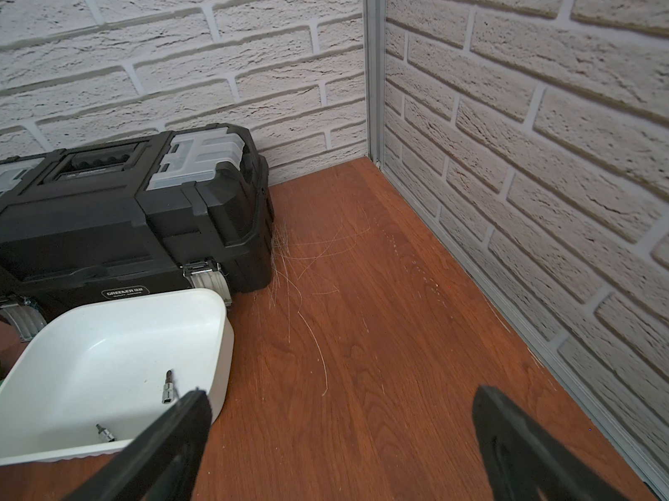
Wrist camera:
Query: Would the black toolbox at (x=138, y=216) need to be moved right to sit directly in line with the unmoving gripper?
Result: Yep.
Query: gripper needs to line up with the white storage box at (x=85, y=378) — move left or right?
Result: left
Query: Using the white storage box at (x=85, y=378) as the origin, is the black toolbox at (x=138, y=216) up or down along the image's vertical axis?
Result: up
